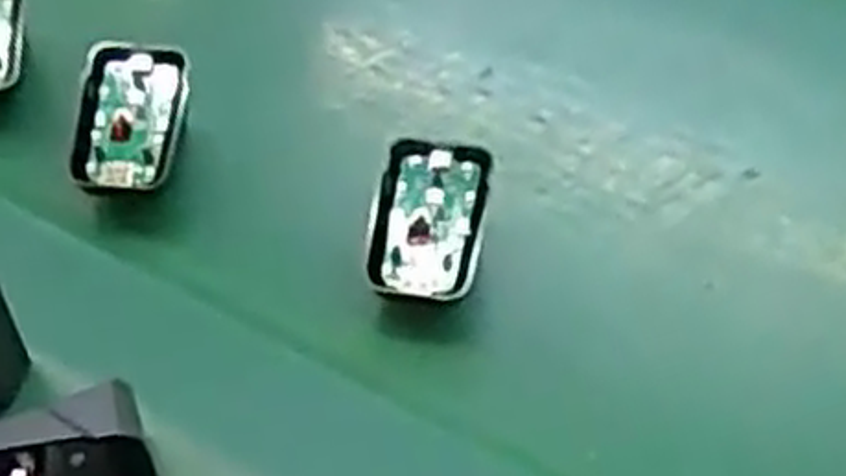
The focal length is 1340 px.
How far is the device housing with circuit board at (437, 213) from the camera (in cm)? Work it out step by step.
Edges: (439, 143), (414, 305)
Physical size ~ 6.5 cm
Apparent size = sqrt((439 - 414)**2 + (305 - 143)**2) = 164 px
Distance from the camera = focal length * physical size / apparent size = 1340 * 6.5 / 164 = 53.1 cm
